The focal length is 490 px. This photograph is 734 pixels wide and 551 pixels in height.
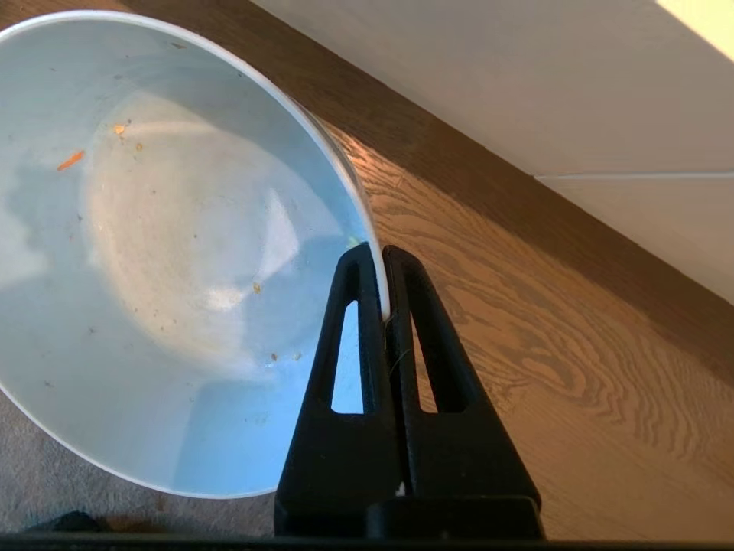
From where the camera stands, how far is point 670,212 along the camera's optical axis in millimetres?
421

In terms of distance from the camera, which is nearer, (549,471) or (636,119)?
(636,119)

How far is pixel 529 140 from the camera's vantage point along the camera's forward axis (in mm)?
428

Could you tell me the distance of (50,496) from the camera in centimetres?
58.8

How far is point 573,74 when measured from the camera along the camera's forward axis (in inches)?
11.42

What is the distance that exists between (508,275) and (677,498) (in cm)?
46.0

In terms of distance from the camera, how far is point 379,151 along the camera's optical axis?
60.3 centimetres

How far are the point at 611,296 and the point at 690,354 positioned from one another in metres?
0.162

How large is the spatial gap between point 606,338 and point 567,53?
536mm

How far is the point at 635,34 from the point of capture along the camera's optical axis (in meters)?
0.231

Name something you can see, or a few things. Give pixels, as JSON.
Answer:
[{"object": "dish", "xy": [139, 252]}]

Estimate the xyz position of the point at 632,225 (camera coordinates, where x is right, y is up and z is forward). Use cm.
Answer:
(26.4, 5.0, 50.5)

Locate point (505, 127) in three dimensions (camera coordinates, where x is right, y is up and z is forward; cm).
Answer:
(11.6, 12.5, 42.4)

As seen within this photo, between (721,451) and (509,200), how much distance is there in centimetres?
52.6

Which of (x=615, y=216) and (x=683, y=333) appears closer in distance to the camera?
(x=615, y=216)

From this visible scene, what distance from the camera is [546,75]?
1.006 feet

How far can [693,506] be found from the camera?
2.575 ft
